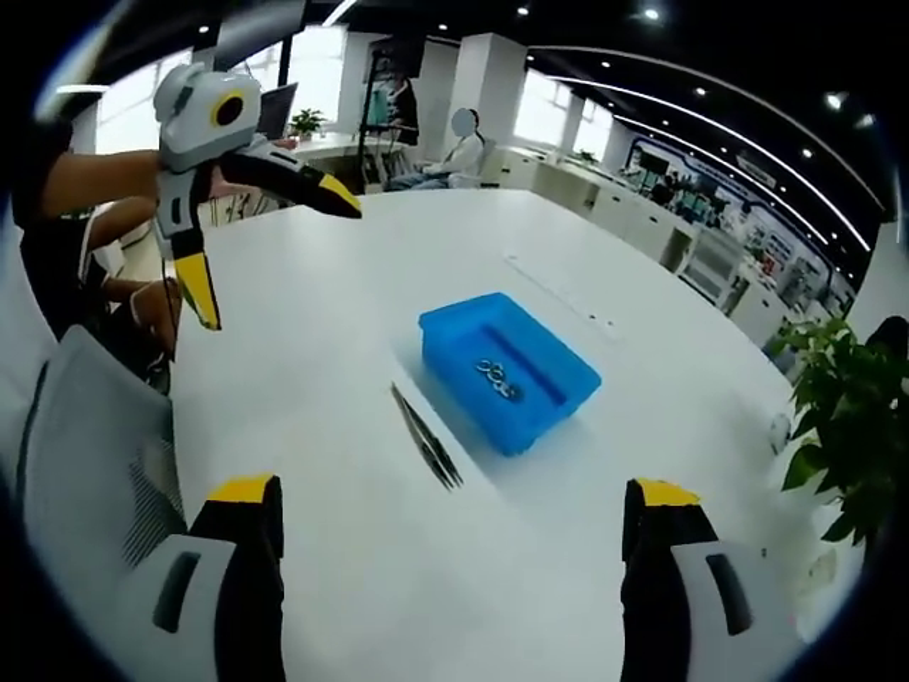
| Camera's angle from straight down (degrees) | 48 |
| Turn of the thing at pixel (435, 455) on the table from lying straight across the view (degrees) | 60 |
